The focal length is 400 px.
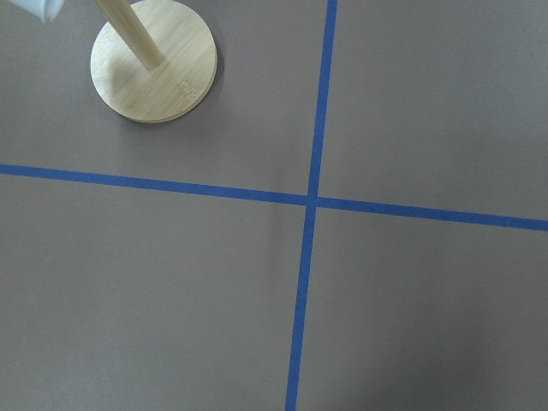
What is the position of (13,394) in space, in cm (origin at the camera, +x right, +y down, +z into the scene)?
(-24.8, 17.7, 37.5)

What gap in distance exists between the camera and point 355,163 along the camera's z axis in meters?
0.38

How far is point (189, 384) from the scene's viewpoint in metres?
0.37

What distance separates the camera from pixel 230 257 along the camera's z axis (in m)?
0.38

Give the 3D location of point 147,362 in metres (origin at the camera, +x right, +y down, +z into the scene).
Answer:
(-0.119, 0.145, 0.373)

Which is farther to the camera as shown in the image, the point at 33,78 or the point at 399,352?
the point at 33,78

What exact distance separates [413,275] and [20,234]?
1.254 ft

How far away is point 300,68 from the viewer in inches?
15.54

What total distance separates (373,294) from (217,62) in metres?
0.27

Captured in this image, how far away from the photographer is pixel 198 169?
0.39 meters

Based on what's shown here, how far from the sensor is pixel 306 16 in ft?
1.31

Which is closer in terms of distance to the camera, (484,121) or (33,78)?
(484,121)

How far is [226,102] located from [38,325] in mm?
282

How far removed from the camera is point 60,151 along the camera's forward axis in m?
0.40

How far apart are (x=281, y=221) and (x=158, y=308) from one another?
0.14 metres

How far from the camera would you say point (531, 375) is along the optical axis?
0.36 meters

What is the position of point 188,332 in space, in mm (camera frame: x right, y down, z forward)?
(-80, 117, 374)

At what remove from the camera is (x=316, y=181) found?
15.07 inches

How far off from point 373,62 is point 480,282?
9.13 inches

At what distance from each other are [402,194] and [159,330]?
26.3cm

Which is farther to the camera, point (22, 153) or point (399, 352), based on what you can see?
point (22, 153)
